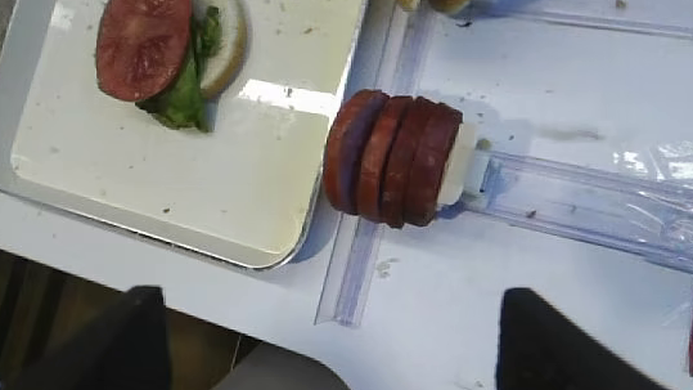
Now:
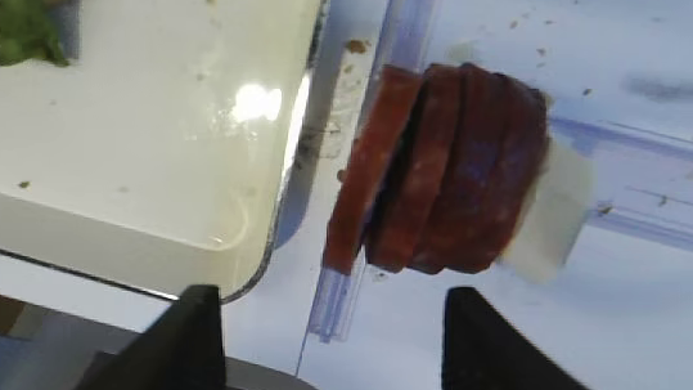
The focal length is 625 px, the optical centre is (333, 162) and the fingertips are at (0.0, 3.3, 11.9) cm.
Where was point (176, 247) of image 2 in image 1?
[250, 250]
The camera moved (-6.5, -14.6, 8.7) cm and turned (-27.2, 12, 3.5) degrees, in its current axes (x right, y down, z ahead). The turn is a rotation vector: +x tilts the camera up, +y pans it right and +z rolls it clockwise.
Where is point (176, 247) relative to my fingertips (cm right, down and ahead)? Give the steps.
In image 1: (250, 250)
Lens distortion: small
With the camera's turn undone = (250, 250) rotated by (27.2, -12, -3.5) degrees = (97, -50)
Disparity in y = -50 − 247 = -297 px
Pixels from centre = -50 − 162 = -212 px
Depth = (focal length × move down − pixels from centre × move ahead) / disparity = (625 × (-14.6) − (-212) × 8.7) / (-297) = (-9125 − (-1844.4)) / (-297) = -7280.6 / (-297) = 24.5 cm
Right of the camera = (x − centre x) × depth / focal length = (176 − 333) × 24.5 / 625 = -6.2 cm
Down from the camera = (y − centre y) × depth / focal length = (247 − 162) × 24.5 / 625 = 3.3 cm
From the fingertips = (right, down, depth) − fingertips = (-6.2, 3.3, 24.5) − (0.0, 3.3, 11.9) = (-6.2, 0.0, 12.6) cm
Would the fingertips close on that exact spot? no
